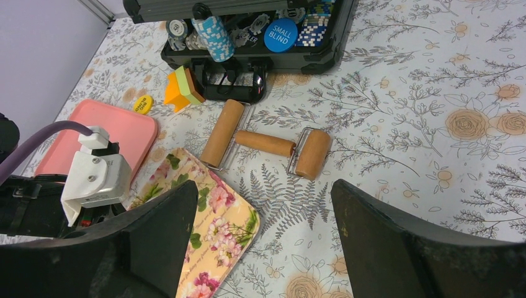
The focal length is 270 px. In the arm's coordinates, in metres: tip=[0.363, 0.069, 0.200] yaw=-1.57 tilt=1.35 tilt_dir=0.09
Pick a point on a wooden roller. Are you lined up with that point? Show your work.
Wooden roller: at (267, 143)
Where the gripper would land if it went straight down: (332, 235)
Offset right in the image ≈ -0.070 m
Offset up in the image ≈ 0.122 m
Image right, in the arm's axes = (cos(yaw), sin(yaw)) = (cos(-1.57), sin(-1.57)) = (0.001, -1.000)
Image up, in the arm's axes = (-sin(yaw), cos(yaw)) = (1.000, 0.001)
Move = offset right × image right + offset up × image up = -0.070 × (0.001, -1.000) + 0.122 × (1.000, 0.001) = (0.122, 0.070) m
Goal = tip + move = (0.363, 0.069) + (0.122, 0.070) = (0.485, 0.139) m
Length of the move = √(0.122² + 0.070²) = 0.141 m
Lined up (within 0.02 m)? 0.141 ≥ 0.02, so no
